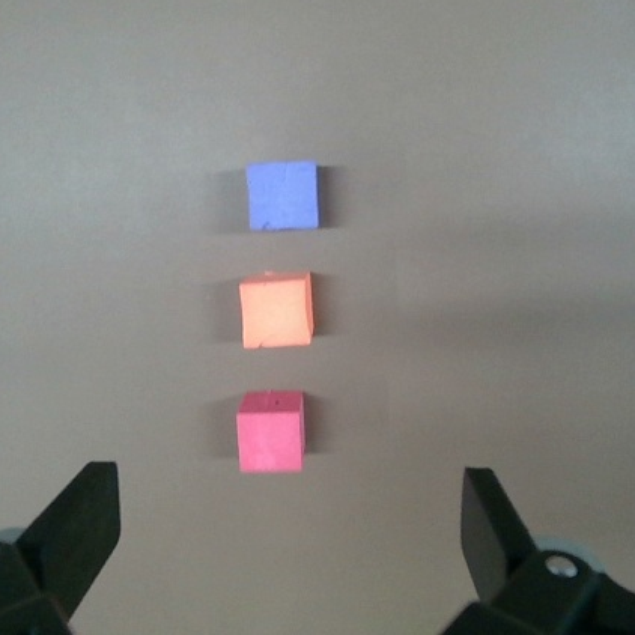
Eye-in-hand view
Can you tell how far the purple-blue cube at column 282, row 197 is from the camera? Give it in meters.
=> approx. 0.515 meters
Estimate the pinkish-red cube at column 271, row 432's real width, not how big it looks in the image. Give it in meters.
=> approx. 0.064 meters
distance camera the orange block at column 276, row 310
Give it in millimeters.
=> approx. 530 millimeters
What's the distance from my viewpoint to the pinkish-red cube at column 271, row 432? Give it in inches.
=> approx. 21.6 inches
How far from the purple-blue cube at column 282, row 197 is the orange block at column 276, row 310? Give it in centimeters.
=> approx. 10.2 centimeters
